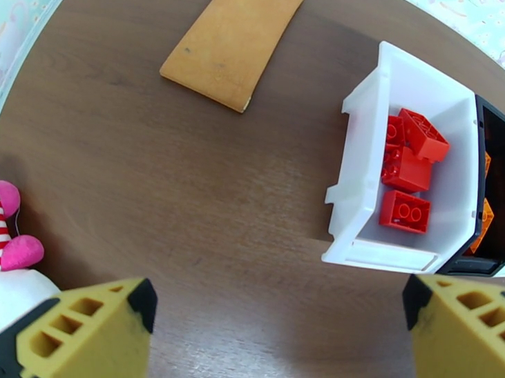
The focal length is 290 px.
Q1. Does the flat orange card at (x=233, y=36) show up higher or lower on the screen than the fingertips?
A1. higher

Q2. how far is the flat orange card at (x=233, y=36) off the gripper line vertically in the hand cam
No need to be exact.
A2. up: 3 inches

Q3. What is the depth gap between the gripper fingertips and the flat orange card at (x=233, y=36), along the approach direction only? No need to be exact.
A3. 9 inches

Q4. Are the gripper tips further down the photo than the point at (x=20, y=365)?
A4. no

